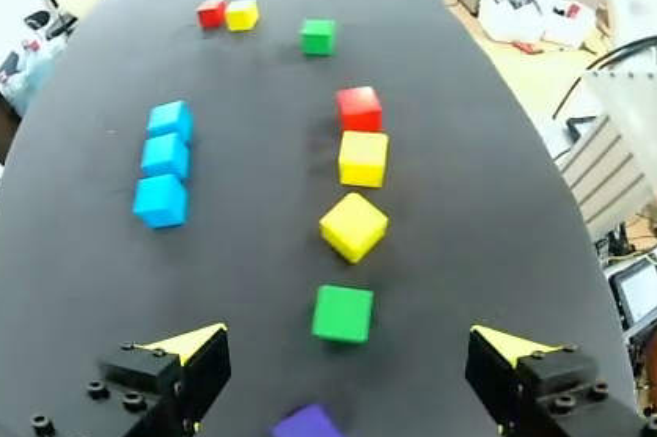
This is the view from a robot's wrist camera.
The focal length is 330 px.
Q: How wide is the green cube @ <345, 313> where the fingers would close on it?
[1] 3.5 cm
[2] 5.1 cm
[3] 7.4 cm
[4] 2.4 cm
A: [1] 3.5 cm
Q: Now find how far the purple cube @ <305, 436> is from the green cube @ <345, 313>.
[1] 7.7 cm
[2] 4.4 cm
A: [1] 7.7 cm
